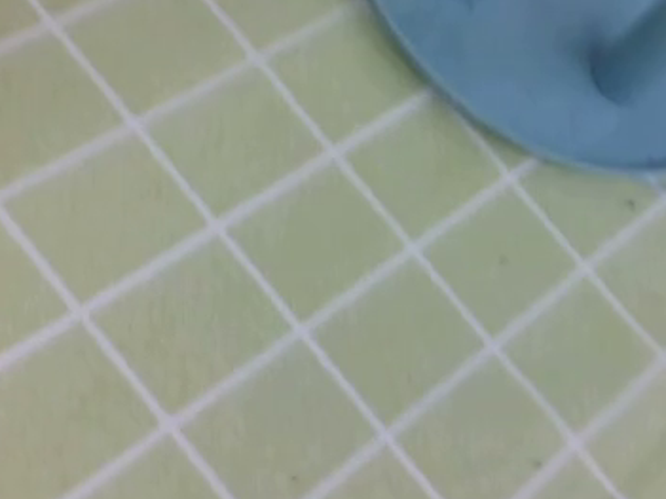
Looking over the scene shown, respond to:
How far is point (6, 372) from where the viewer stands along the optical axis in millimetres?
293

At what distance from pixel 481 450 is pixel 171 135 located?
0.128m

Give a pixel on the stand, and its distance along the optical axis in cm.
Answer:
(583, 42), 40.4 cm

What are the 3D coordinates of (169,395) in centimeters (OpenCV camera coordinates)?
(-4.3, 3.9, 30.5)

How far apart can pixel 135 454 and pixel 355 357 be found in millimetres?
69

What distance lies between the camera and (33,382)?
295 mm

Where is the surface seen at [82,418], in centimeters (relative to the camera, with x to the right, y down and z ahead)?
(-6.3, 4.3, 29.5)

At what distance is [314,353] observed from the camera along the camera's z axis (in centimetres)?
32.5

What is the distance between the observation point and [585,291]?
1.202 ft

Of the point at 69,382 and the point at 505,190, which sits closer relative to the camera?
the point at 69,382

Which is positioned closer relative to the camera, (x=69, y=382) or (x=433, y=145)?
(x=69, y=382)

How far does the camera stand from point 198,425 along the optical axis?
0.304 meters

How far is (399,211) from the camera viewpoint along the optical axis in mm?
354

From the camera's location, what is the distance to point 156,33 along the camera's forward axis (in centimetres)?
35.0

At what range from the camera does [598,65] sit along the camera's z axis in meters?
0.397

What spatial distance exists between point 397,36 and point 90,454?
16.6cm

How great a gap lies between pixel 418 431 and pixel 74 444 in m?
0.095
